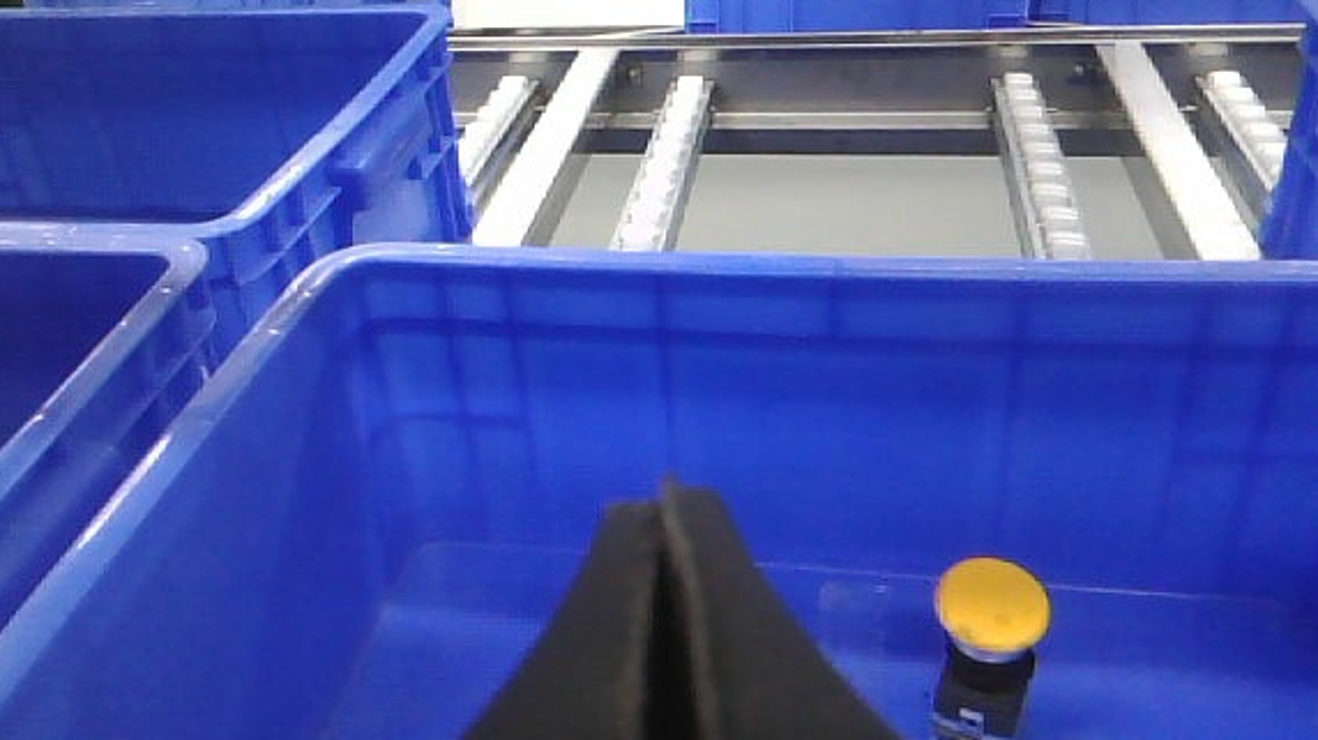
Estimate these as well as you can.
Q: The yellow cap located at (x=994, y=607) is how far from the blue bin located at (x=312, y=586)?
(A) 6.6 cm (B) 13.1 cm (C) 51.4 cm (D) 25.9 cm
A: (D)
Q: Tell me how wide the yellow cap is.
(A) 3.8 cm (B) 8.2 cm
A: (A)
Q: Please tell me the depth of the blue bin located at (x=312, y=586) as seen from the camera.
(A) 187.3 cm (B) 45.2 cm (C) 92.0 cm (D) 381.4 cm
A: (B)
